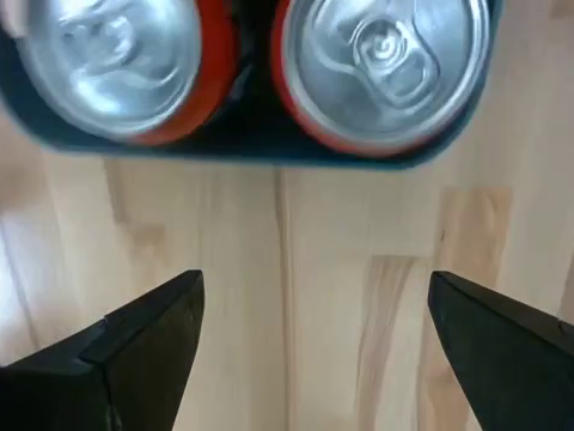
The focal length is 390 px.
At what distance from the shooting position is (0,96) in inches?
6.42

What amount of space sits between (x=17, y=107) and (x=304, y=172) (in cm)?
15.2

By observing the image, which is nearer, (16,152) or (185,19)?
(185,19)

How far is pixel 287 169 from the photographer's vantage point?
24.5 centimetres

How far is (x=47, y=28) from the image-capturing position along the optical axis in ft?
0.365

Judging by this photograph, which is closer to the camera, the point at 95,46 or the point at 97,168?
the point at 95,46

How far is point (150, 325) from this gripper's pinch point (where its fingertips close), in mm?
51

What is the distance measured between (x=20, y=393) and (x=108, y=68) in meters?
0.099

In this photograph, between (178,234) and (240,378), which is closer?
(178,234)

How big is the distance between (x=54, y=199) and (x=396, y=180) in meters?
0.233

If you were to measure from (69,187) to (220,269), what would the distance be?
0.388 feet

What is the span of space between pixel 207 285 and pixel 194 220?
5.1cm

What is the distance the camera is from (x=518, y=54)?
210 millimetres

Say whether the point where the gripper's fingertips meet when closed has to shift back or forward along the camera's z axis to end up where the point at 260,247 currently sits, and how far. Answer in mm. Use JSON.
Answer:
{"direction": "forward", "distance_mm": 157}

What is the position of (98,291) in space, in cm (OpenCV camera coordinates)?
(-14.4, 5.8, 29.3)

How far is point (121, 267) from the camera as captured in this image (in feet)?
0.930

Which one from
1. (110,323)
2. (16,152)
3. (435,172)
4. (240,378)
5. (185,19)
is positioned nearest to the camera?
(110,323)

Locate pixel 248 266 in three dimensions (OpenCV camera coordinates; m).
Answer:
(-0.027, 0.036, 0.272)

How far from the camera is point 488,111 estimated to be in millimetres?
222

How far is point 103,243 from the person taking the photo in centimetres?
27.8

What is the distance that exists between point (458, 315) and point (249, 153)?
0.360 feet

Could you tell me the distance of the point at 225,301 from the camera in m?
0.284

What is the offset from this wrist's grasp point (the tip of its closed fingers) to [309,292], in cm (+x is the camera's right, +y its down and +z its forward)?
(0.7, 3.4, 16.5)

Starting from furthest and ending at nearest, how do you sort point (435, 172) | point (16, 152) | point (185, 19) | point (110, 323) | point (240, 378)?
1. point (240, 378)
2. point (16, 152)
3. point (435, 172)
4. point (185, 19)
5. point (110, 323)

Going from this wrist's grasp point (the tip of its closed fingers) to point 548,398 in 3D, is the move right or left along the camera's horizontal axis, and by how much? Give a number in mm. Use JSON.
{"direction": "right", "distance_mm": 36}

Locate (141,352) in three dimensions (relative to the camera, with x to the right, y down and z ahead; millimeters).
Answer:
(-26, 24, 68)

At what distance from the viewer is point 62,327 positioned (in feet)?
1.014
